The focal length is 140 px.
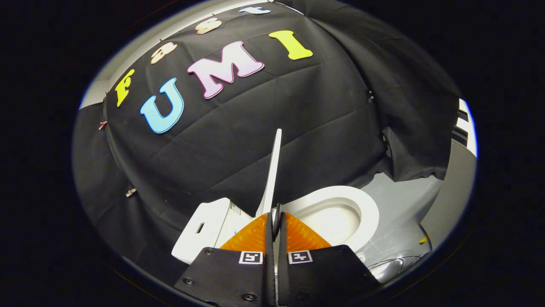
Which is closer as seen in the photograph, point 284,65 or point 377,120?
point 284,65

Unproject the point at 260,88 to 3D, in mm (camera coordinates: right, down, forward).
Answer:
(-80, -414, 621)

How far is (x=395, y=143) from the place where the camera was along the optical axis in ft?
2.417

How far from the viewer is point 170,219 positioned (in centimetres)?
75.8

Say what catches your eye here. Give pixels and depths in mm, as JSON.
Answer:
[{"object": "seat", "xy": [366, 209], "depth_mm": 357}]

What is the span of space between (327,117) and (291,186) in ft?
1.696

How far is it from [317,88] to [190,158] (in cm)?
83.9

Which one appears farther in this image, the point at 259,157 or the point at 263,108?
the point at 259,157

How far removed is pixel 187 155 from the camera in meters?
0.673

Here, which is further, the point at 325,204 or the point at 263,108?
the point at 263,108

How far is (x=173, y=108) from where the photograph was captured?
0.570 metres

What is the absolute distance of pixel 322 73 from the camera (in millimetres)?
623

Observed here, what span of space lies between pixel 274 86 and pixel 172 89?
1.941 ft

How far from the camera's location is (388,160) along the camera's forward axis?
3.010ft

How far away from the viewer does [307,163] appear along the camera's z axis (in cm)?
80.2

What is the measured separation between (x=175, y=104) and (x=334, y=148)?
3.230 ft

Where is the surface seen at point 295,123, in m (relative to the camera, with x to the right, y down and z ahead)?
(0.099, -0.213, 0.711)

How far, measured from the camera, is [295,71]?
607 mm
